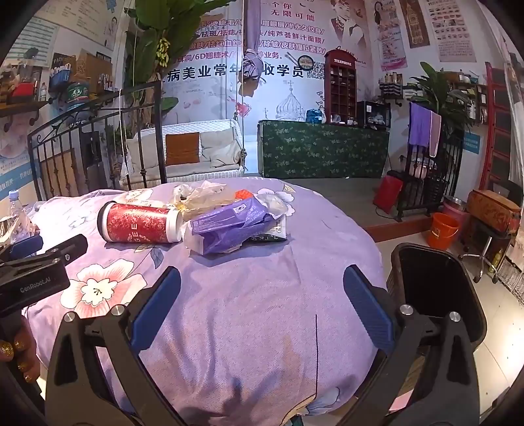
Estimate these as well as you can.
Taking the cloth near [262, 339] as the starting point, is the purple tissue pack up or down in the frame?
Up.

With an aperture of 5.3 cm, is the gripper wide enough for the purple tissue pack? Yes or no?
No.

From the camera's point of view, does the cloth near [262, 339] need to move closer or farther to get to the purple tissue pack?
Farther.

